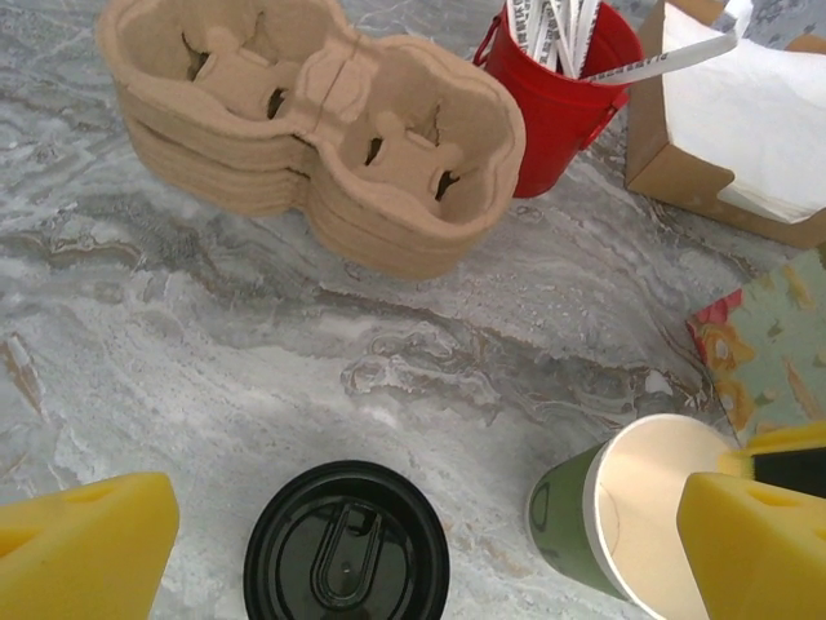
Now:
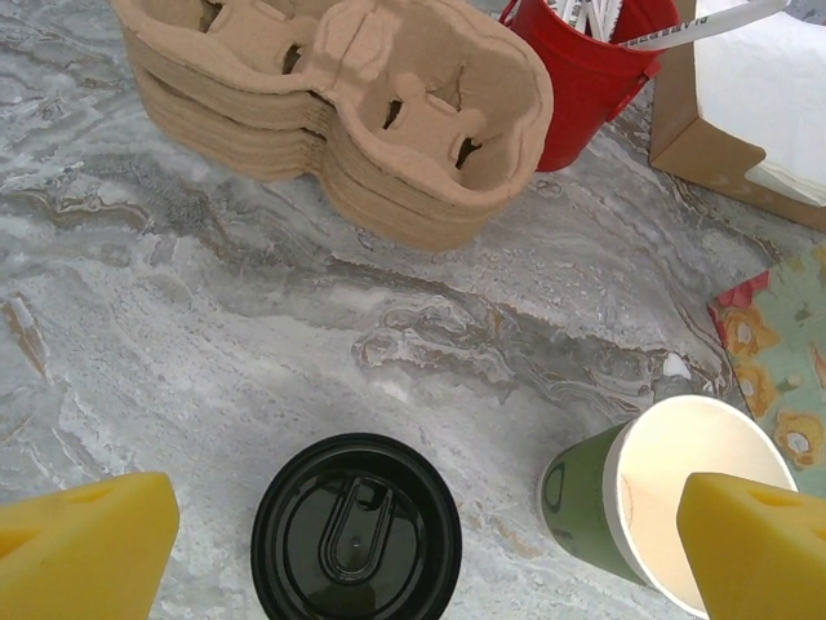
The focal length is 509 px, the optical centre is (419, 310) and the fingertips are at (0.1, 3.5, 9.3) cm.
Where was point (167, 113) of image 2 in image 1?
[157, 157]
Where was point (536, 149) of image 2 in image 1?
[510, 181]
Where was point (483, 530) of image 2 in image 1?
[473, 551]
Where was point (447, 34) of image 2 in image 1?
[422, 75]
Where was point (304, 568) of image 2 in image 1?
[296, 595]
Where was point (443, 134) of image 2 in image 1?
[422, 169]
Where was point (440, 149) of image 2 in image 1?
[420, 182]
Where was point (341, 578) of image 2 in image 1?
[333, 604]
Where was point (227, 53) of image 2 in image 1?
[213, 102]
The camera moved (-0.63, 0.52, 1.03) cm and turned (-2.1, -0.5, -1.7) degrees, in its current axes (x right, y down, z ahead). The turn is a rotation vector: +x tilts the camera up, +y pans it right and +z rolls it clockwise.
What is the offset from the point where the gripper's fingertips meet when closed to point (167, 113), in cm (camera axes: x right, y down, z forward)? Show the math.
Match in image 1: (157, 157)
Lens distortion: small, but the shift is too small to rely on once the turn is undone
Estimated depth ~ 26.2 cm
Right of the camera ~ -13.2 cm
Down from the camera ~ -10.3 cm
From the fingertips = (right, down, depth) - fingertips = (-13.2, -10.3, 26.2) - (0.1, 3.5, 9.3) = (-13.3, -13.8, 16.9) cm
Would closing now pinch that exact spot? no
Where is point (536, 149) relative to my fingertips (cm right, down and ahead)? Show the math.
Match in image 1: (510, 181)
Lens distortion: small
Without the rotation = (510, 181) rotated by (2.1, 0.5, 1.7) degrees = (520, 164)
Shift in x = 520 - 536 = -16 px
Pixels from centre = 520 - 419 = 101 px
Depth = (focal length * move right - pixels from centre * move ahead) / shift = (509 * (-0.63) - 101 * 1.03) / (-16) = (-320.67 - 104.03) / (-16) = -424.7 / (-16) = 26.5 cm
Right of the camera = (x - centre x) * depth / focal length = (536 - 419) * 26.5 / 509 = 6.1 cm
Down from the camera = (y - centre y) * depth / focal length = (149 - 310) * 26.5 / 509 = -8.4 cm
From the fingertips = (right, down, depth) - fingertips = (6.1, -8.4, 26.5) - (0.1, 3.5, 9.3) = (6.0, -11.9, 17.2) cm
Would closing now pinch that exact spot? no
